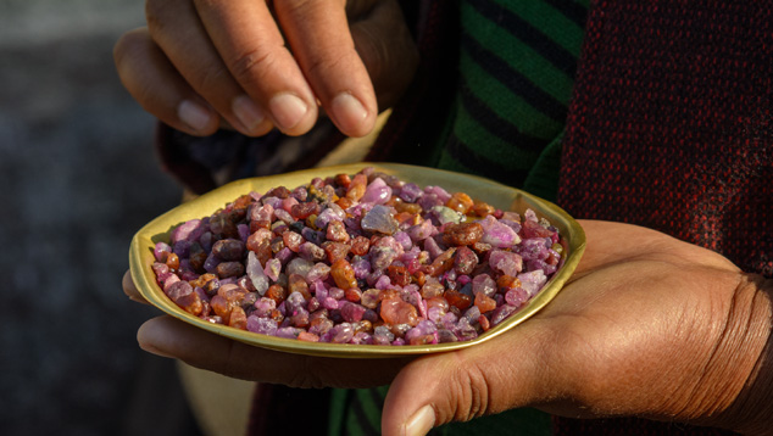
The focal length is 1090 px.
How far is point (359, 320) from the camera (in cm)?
33.3
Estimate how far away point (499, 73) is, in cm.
41.8
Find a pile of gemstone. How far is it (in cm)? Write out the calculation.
Pixel: (357, 262)
Edges: (153, 266), (562, 258)
Apparent span = √((562 − 153)² + (266 − 258)²) = 409 px
Physical span ≈ 13.4 cm
Depth = focal length × physical span ÷ apparent span = 1090 × 13.4 ÷ 409 = 35.7 cm
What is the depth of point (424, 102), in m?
0.478
